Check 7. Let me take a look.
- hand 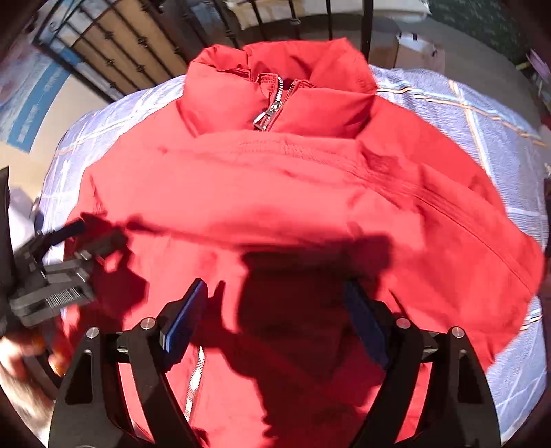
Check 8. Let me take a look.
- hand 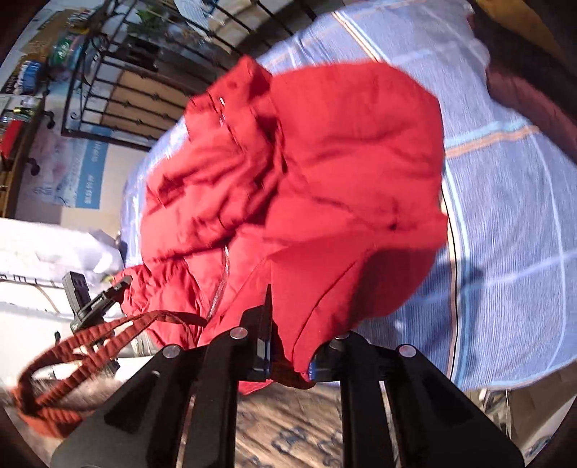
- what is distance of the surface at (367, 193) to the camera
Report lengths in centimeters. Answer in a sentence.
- That's 18.9 cm.
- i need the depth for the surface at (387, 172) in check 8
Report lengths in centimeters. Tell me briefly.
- Looks like 18.1 cm.
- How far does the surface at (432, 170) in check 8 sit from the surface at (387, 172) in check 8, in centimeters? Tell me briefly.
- Looks like 4.6 cm.
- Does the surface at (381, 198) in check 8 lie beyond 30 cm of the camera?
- no
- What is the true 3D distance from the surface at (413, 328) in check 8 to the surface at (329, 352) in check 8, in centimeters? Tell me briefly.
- Close to 16.4 cm.
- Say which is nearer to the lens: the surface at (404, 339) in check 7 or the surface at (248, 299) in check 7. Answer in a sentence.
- The surface at (404, 339) in check 7 is closer.
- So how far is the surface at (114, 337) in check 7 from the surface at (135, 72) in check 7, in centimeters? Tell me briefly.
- About 100.7 cm.
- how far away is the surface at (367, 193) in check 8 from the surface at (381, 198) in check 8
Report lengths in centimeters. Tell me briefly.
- roughly 1.4 cm
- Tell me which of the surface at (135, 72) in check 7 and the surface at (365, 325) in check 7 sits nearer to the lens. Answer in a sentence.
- It looks like the surface at (365, 325) in check 7 is nearer.
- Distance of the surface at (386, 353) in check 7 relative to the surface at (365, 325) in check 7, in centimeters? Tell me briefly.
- Approximately 2.1 cm.
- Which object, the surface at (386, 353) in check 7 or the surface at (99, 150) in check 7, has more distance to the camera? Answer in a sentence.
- It's the surface at (99, 150) in check 7.
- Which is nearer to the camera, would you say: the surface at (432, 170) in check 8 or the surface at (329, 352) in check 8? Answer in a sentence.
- The closer one is the surface at (329, 352) in check 8.
